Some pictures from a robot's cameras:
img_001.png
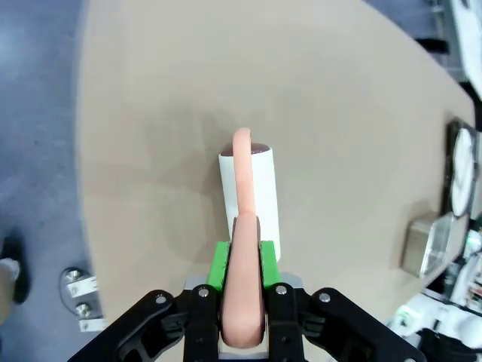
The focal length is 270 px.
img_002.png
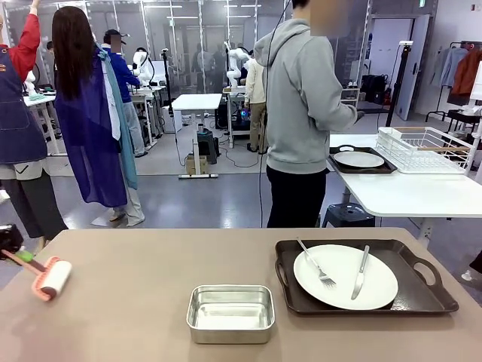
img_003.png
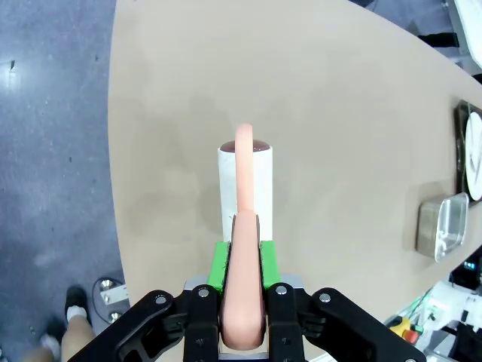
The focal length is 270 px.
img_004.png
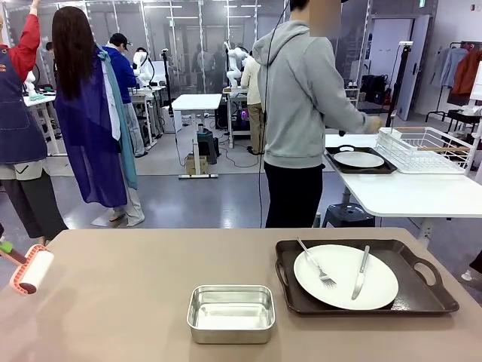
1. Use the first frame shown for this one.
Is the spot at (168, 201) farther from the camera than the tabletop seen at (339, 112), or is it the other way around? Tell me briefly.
Farther: the tabletop seen at (339, 112)
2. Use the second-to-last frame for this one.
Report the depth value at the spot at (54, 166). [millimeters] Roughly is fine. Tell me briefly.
I'd estimate 893 mm.
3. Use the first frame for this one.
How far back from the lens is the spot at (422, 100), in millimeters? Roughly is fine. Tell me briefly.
It's about 453 mm away.
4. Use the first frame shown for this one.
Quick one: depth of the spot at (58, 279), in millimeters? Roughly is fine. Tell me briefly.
That's 875 mm.
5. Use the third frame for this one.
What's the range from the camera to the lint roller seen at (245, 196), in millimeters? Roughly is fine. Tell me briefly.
Its depth is about 174 mm.
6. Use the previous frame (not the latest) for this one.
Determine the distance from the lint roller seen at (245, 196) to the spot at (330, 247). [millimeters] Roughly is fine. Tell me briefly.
Estimated: 247 mm.
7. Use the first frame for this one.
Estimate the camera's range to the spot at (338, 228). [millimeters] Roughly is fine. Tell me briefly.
Somewhere near 346 mm.
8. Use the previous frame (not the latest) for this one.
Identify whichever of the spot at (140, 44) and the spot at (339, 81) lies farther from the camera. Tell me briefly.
That would be the spot at (339, 81).
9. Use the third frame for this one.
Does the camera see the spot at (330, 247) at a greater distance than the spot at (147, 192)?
yes
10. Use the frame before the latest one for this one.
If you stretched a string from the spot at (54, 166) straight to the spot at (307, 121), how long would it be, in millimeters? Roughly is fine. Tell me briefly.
Around 984 mm, point to point.
